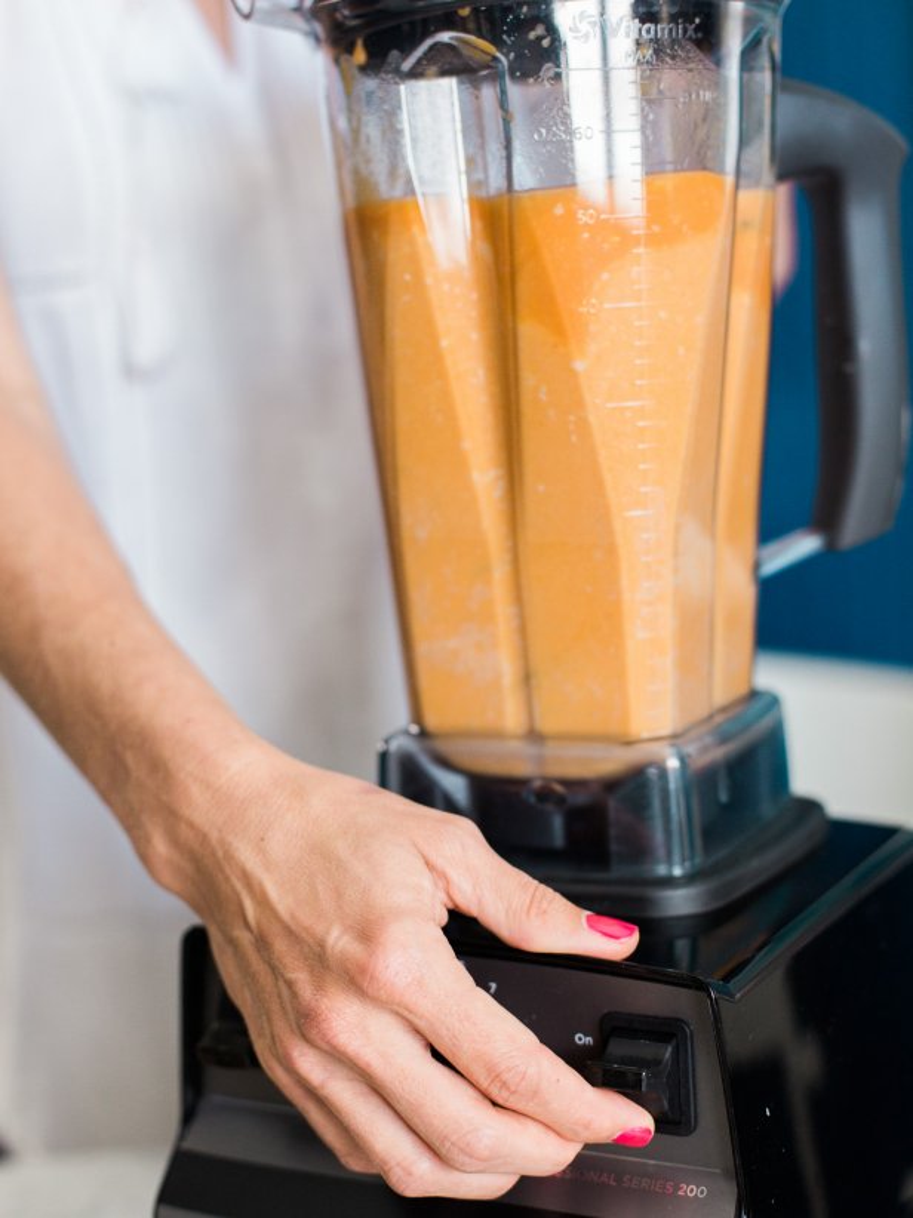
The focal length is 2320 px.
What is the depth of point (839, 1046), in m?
0.71
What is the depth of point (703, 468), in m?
0.73
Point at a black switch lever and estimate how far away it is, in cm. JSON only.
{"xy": [649, 1067], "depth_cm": 65.7}
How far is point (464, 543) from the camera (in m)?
0.75
